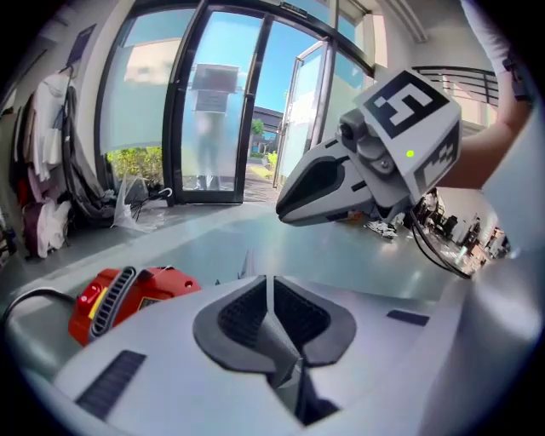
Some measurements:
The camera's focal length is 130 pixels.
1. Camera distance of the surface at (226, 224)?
about 98.7 centimetres
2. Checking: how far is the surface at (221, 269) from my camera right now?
about 61.6 centimetres
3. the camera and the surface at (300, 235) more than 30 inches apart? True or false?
true
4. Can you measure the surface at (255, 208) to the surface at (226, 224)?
about 43.8 centimetres
